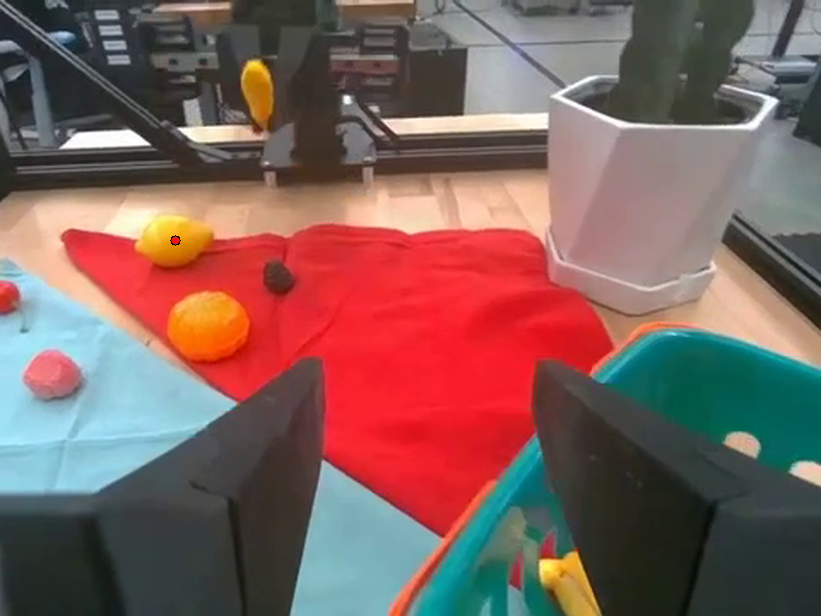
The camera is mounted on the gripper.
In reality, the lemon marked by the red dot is 0.046 m wide.
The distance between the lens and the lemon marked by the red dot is 0.457 m.
